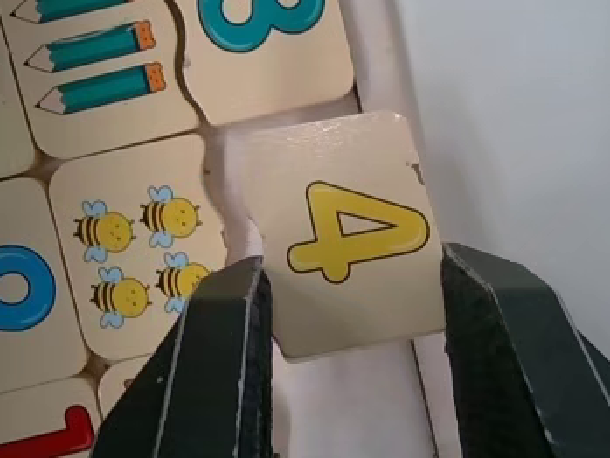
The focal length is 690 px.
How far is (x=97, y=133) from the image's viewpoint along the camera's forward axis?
0.374 ft

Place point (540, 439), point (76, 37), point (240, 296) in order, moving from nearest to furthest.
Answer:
1. point (540, 439)
2. point (240, 296)
3. point (76, 37)

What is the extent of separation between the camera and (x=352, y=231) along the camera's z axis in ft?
0.321

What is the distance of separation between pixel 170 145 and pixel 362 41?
37 mm

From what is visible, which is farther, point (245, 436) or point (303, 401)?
point (303, 401)

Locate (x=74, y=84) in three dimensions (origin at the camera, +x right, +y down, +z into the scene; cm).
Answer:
(-3.9, -2.4, 11.3)

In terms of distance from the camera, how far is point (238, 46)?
11.4 cm

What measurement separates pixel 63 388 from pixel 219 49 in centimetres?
6.4

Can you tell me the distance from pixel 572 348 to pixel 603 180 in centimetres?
6.4

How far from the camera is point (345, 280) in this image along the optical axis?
0.316 ft

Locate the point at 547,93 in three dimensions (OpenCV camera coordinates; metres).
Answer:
(0.043, -0.024, 0.123)

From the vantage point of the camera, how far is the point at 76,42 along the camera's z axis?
112 mm

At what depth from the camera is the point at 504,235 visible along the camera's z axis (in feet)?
0.410

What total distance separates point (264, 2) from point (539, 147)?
55 mm

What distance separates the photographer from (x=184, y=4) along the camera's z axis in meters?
0.112

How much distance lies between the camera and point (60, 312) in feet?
0.381

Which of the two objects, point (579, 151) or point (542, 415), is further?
point (579, 151)

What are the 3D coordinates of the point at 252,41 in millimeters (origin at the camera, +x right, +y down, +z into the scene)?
(-9, -31, 114)

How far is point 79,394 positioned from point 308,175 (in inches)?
2.24

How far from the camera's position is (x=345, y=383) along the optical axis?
12.4cm

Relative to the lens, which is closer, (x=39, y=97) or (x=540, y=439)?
(x=540, y=439)

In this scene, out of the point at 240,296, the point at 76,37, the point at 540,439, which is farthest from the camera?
the point at 76,37
